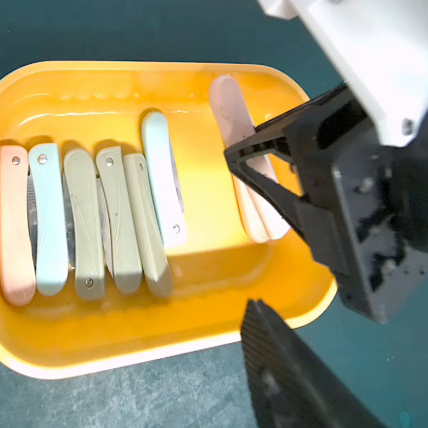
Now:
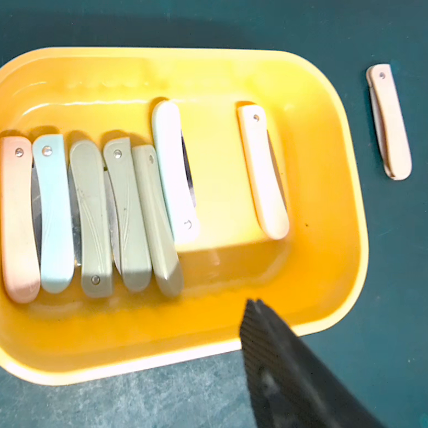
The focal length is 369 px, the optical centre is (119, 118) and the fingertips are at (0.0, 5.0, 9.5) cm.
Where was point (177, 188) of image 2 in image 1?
[166, 194]
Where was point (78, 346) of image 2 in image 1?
[73, 344]
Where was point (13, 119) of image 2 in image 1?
[10, 129]
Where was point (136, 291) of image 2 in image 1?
[128, 293]
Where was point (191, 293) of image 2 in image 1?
[179, 295]
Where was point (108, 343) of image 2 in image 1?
[101, 341]
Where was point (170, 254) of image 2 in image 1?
[160, 257]
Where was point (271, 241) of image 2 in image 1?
[256, 245]
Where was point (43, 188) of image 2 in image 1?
[38, 195]
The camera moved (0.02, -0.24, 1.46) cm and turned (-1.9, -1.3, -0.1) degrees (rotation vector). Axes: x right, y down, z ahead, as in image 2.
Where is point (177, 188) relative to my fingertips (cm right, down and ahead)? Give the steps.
Same point in image 1: (166, 194)
Lens distortion: small
Corrected for the turn = (166, 194) rotated by (1.9, 1.3, 0.1) degrees = (174, 182)
Disparity in y = 182 - 188 = -6 px, too small to triangulate
Depth by eye: about 26.6 cm
Right of the camera: about 4.2 cm
Down from the camera: about 4.7 cm
From the fingertips = (right, down, depth) - fingertips = (4.2, 4.7, 26.6) - (0.0, 5.0, 9.5) = (4.2, -0.3, 17.1) cm
Between the fingers? no
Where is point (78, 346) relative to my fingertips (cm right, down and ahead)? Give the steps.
Same point in image 1: (73, 344)
Lens distortion: small
Corrected for the turn = (73, 344) rotated by (1.9, 1.3, 0.1) degrees = (82, 327)
Disparity in y = 327 - 346 = -19 px
Pixels from centre = 327 - 118 = 209 px
Depth = (focal length * move down - pixels from centre * move ahead) / disparity = (369 * (-0.24) - 209 * 1.46) / (-19) = (-88.56 - 305.14) / (-19) = -393.7 / (-19) = 20.7 cm
Right of the camera: about -2.3 cm
Down from the camera: about 12.0 cm
From the fingertips = (right, down, depth) - fingertips = (-2.3, 12.0, 20.7) - (0.0, 5.0, 9.5) = (-2.3, 7.0, 11.2) cm
Between the fingers? no
